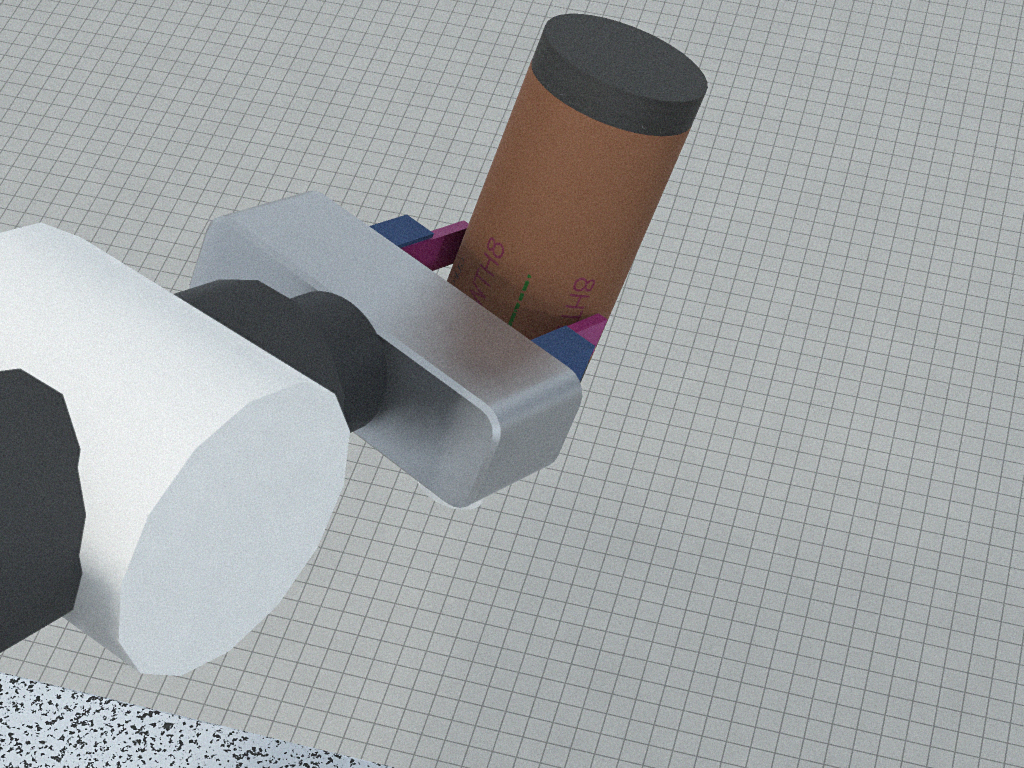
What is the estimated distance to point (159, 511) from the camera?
0.641m

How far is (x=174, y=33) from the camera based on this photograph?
9.289 feet

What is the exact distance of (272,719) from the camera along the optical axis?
213.7 centimetres

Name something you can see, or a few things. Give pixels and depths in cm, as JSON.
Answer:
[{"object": "bottle", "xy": [576, 175], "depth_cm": 83.5}]

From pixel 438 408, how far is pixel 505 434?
2.6 cm

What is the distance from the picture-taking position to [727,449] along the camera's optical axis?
2.368 m

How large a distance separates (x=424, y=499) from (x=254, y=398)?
1670 millimetres

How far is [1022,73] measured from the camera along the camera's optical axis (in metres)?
2.786

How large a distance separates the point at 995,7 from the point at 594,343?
7.005ft

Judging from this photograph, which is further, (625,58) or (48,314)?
(625,58)

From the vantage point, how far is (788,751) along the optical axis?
2115 millimetres

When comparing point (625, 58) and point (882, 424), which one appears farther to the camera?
point (882, 424)

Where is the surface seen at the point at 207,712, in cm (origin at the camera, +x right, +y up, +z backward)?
(-29.4, -31.7, -214.2)

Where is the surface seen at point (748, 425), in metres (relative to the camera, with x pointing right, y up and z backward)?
(0.255, -0.045, -2.391)

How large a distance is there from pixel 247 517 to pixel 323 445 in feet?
0.116

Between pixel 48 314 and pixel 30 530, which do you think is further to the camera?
pixel 48 314

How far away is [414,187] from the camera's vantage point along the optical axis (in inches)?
103.96

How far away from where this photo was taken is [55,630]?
2206 mm
